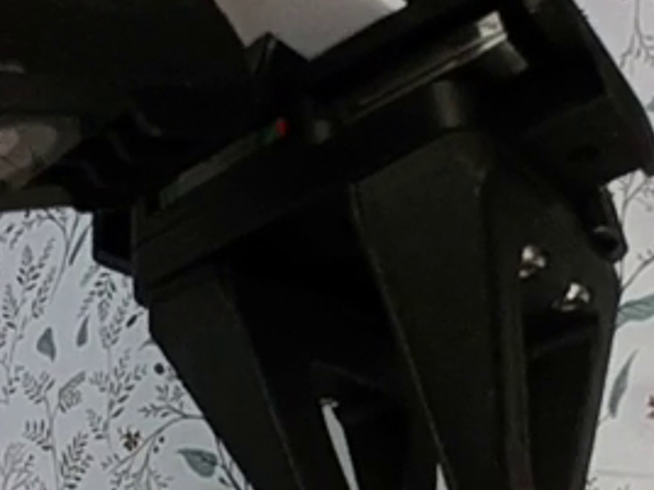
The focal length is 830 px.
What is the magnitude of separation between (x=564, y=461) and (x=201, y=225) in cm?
7.3

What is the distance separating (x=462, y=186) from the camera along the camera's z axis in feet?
0.373

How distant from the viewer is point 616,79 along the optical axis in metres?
0.134

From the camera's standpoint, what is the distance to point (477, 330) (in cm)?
11.2

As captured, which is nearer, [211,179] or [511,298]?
[511,298]

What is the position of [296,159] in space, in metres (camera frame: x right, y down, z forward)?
(-0.005, -0.013, 0.130)

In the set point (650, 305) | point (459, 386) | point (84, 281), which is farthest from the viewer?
point (84, 281)

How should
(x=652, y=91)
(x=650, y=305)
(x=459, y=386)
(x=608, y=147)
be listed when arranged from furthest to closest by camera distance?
(x=652, y=91), (x=650, y=305), (x=608, y=147), (x=459, y=386)

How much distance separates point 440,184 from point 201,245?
43 millimetres

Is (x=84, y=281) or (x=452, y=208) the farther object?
(x=84, y=281)

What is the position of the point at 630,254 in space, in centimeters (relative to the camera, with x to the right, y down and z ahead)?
(14.0, 0.4, 36.8)

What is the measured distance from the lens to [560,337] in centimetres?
14.5

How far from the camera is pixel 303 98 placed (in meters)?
0.133

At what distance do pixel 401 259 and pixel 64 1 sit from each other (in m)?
0.060

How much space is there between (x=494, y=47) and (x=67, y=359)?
49.3cm

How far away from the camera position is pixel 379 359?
160mm

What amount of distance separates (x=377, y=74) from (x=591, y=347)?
0.202 feet

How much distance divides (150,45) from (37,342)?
544 millimetres

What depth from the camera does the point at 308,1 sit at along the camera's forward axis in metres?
0.125

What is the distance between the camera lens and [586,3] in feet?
1.484

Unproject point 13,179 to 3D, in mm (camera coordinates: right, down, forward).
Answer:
(-37, -8, 93)

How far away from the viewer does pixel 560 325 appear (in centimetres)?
14.4

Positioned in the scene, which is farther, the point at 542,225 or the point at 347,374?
the point at 347,374
